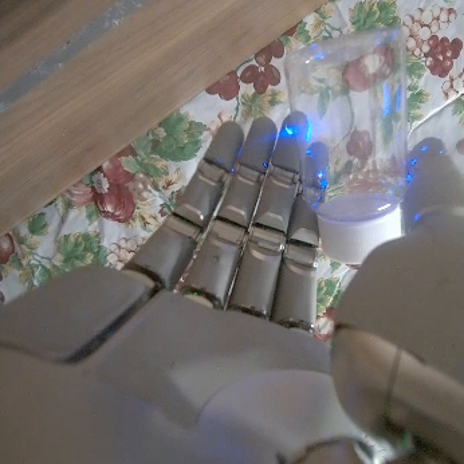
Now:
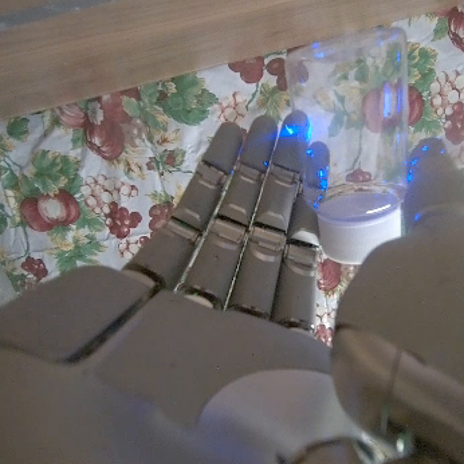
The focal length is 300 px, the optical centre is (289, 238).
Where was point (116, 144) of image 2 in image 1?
[126, 204]
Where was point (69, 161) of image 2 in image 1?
[90, 237]
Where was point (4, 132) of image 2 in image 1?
[27, 232]
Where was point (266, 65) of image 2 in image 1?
[239, 76]
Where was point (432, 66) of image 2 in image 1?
[395, 13]
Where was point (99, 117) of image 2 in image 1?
[105, 185]
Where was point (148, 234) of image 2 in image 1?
hidden
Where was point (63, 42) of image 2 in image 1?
[56, 109]
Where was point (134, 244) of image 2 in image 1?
hidden
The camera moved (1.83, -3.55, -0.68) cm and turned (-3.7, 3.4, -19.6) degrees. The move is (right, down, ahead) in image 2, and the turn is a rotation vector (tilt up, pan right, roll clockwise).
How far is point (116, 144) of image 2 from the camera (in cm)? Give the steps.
Match in image 1: (126, 204)
Lens distortion: small, but non-square pixels can throw off triangulation
Depth by eye ≈ 47.5 cm
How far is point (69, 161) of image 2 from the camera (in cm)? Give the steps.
Match in image 1: (90, 237)
Lens distortion: small, but non-square pixels can throw off triangulation
Depth by eye ≈ 48.2 cm
